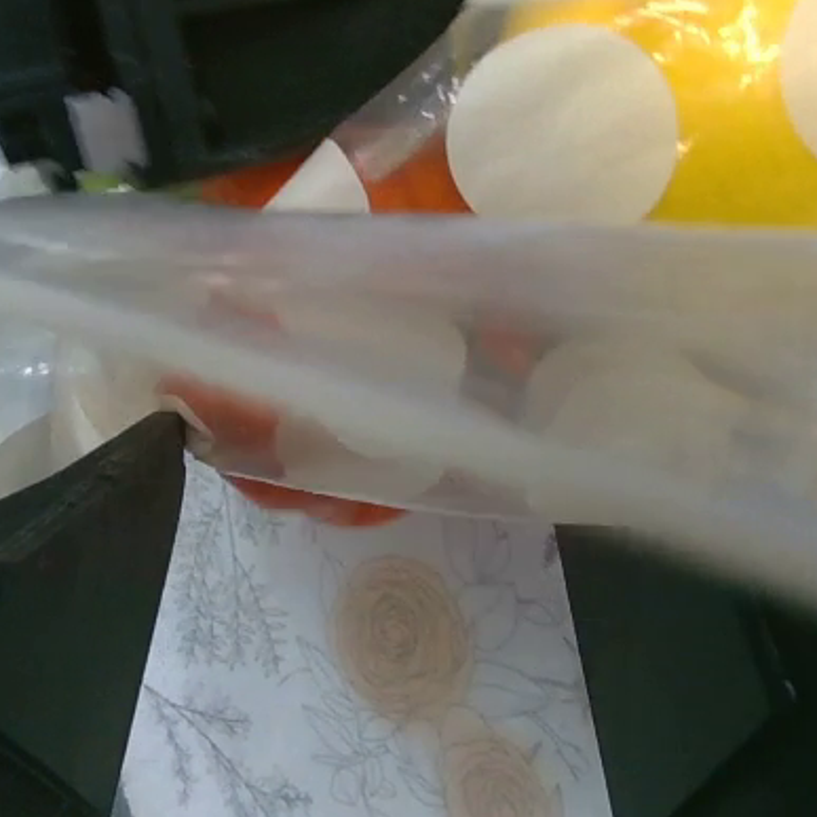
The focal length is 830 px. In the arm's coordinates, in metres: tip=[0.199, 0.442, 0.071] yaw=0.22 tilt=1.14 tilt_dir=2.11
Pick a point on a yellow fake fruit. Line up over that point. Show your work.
Yellow fake fruit: pixel (815, 62)
Spot straight below the gripper: (364, 430)
Error right in the picture: about 0.078 m
Error up in the picture: about 0.042 m
Picture right, in the arm's axes = (cos(yaw), sin(yaw)) = (cos(0.22), sin(0.22)) = (0.976, 0.218)
Picture up, in the arm's axes = (-sin(yaw), cos(yaw)) = (-0.218, 0.976)
Move = error right * picture right + error up * picture up = 0.078 * (0.976, 0.218) + 0.042 * (-0.218, 0.976) = (0.067, 0.058) m
Goal = tip + move = (0.199, 0.442) + (0.067, 0.058) = (0.266, 0.500) m
Length of the move = sqrt(0.067^2 + 0.058^2) = 0.089 m
Lined up to begin with (within 0.02 m)? 0.089 >= 0.02, so no
